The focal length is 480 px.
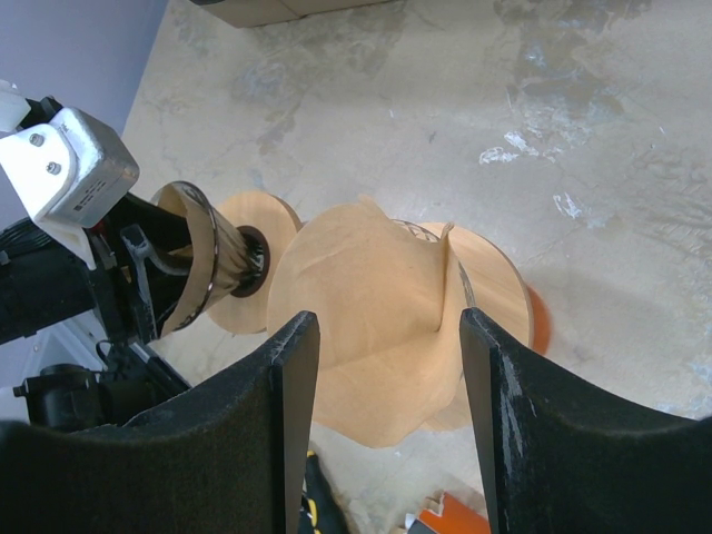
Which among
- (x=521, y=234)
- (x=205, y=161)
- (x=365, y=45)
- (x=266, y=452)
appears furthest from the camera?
(x=205, y=161)

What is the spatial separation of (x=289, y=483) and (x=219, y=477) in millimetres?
44

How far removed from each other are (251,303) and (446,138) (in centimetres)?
22.5

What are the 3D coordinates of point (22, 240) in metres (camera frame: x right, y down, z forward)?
(-0.183, -0.014, 0.277)

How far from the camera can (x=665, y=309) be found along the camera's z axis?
0.330 metres

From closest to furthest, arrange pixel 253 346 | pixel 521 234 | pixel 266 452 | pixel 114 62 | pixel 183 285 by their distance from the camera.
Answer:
pixel 266 452
pixel 183 285
pixel 521 234
pixel 253 346
pixel 114 62

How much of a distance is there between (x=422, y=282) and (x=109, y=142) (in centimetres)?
16.5

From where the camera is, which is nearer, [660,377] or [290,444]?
[290,444]

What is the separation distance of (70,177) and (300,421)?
176 mm

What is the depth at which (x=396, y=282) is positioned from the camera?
21.6 centimetres

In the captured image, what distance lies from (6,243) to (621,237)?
39.7 cm

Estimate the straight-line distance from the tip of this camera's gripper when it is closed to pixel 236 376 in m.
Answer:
0.060

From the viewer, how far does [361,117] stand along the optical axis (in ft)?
1.607

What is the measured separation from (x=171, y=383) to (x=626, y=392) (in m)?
0.495

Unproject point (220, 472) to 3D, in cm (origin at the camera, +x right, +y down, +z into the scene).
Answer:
(-1.9, 2.9, 6.8)

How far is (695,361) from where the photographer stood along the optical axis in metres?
0.317

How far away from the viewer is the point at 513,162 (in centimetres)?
40.0

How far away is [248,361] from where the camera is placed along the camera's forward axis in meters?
0.106

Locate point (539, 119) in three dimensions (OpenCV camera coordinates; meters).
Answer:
(0.152, -0.122, 0.392)

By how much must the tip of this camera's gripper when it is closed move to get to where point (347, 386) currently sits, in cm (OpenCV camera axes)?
(-1.1, 2.2, 5.7)

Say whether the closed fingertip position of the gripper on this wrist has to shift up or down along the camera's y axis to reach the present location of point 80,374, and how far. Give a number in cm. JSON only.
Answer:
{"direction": "down", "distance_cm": 8.7}

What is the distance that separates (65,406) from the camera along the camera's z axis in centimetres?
50.4

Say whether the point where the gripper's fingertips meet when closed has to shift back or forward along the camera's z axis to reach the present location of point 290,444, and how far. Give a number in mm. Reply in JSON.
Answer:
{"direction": "back", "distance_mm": 40}

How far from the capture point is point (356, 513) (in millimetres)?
453

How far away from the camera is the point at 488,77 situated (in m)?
0.419

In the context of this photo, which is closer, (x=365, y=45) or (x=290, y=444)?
(x=290, y=444)

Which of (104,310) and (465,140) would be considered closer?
(104,310)
